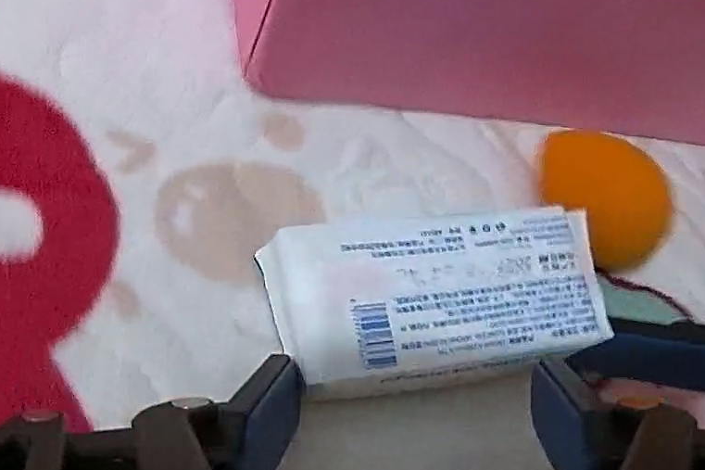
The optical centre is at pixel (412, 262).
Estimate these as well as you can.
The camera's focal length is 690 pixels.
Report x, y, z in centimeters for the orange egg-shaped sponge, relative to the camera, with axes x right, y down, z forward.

(5.3, -1.1, 20.0)

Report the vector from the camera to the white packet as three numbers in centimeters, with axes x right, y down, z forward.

(-0.8, 2.2, 15.9)

